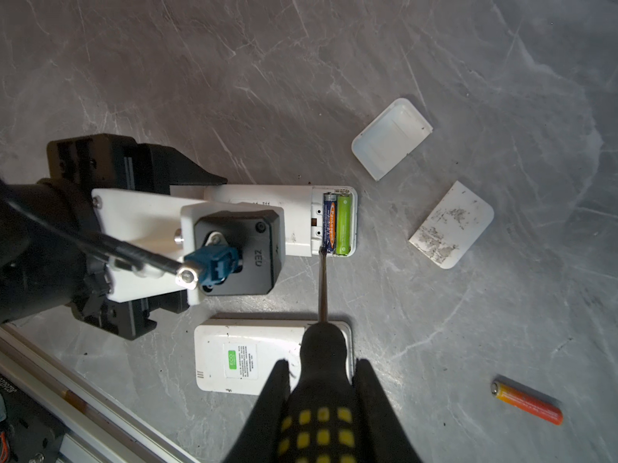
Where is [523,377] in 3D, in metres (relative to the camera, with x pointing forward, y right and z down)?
(0.186, 0.159, 0.101)

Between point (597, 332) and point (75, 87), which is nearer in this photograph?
point (597, 332)

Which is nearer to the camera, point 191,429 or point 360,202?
point 360,202

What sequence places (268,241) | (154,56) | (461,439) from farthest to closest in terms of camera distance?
(154,56) > (461,439) > (268,241)

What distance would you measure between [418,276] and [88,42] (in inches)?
15.66

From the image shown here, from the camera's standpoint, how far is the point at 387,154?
0.204 m

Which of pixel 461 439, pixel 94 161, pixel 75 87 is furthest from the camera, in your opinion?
pixel 75 87

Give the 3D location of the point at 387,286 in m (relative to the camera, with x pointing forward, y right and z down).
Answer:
(0.210, 0.064, 0.041)

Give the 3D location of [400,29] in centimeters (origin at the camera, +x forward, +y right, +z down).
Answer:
(20.1, 7.4, -15.2)

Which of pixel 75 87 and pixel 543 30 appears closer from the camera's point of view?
pixel 543 30

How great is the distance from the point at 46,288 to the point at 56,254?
15 millimetres

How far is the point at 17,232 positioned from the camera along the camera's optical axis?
110 millimetres

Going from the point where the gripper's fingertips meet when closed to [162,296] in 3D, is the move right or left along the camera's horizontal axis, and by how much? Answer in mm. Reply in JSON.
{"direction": "left", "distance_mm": 96}

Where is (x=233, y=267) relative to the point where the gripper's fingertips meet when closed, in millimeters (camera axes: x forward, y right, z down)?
(7, -32, -35)

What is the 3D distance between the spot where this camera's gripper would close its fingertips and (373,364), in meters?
0.140

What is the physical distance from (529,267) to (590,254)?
3.9 centimetres

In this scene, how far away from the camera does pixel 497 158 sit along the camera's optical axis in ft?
0.610

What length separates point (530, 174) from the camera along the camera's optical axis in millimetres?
181

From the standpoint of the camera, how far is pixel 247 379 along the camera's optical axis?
0.225 metres

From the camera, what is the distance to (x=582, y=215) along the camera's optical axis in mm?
174

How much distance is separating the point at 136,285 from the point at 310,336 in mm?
94

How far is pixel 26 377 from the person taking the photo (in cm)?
31.7

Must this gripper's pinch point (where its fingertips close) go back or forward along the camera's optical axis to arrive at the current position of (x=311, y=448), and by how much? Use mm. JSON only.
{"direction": "back", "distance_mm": 37}

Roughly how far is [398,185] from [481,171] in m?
0.061

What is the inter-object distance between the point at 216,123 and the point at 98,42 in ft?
0.543

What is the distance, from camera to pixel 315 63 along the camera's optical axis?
0.721ft

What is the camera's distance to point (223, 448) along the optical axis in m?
0.253
